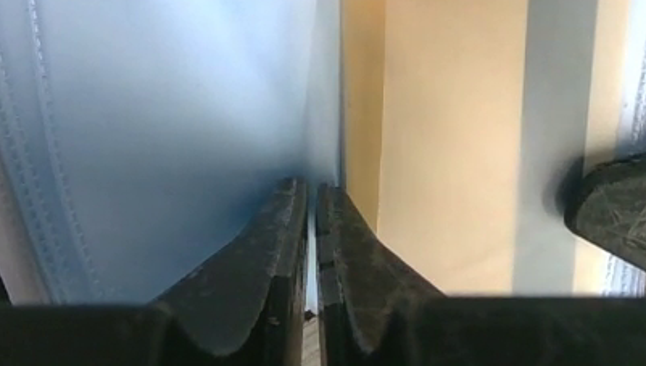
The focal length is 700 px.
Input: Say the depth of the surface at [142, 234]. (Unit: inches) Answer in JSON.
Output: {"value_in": 4.8}
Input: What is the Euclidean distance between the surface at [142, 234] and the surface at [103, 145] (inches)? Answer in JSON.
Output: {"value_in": 0.7}
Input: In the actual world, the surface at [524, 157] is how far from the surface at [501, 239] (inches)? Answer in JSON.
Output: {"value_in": 0.7}
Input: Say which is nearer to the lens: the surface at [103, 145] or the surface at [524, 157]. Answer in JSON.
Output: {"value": "surface at [103, 145]"}
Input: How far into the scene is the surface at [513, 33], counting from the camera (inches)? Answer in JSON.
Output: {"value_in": 5.0}
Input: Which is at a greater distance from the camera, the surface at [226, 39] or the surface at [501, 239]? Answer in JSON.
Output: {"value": "surface at [501, 239]"}
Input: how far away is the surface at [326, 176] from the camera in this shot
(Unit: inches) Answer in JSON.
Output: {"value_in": 5.4}
